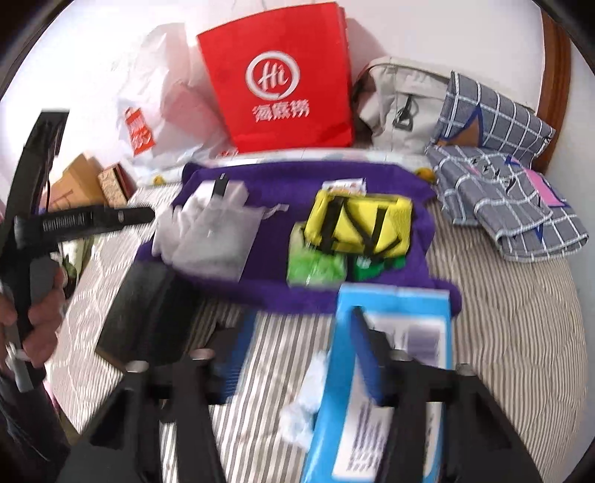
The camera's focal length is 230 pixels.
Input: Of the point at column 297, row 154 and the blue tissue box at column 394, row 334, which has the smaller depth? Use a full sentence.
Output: Looking at the point at column 297, row 154 and the blue tissue box at column 394, row 334, the camera sits closer to the blue tissue box at column 394, row 334.
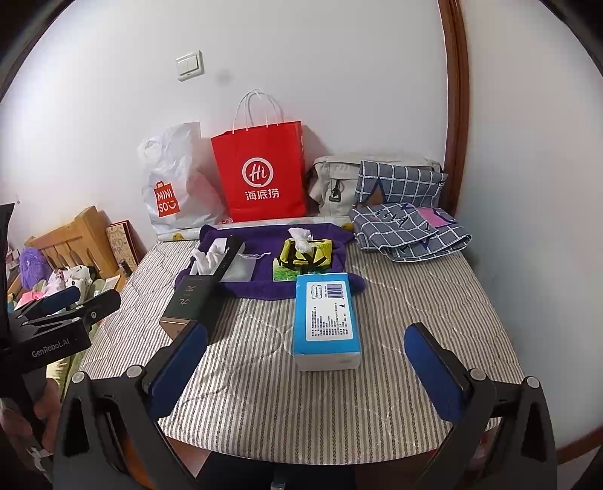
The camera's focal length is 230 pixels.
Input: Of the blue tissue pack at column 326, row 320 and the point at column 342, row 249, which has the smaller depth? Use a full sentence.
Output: Looking at the blue tissue pack at column 326, row 320 and the point at column 342, row 249, the camera sits closer to the blue tissue pack at column 326, row 320.
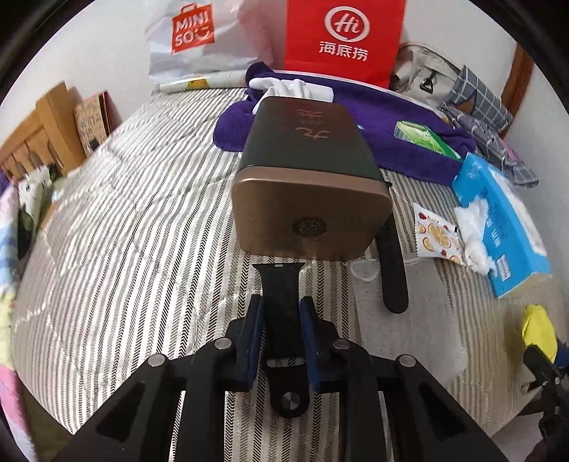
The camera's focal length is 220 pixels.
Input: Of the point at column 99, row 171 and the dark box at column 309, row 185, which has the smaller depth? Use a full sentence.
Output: Looking at the point at column 99, row 171 and the dark box at column 309, row 185, the camera sits closer to the dark box at column 309, row 185.
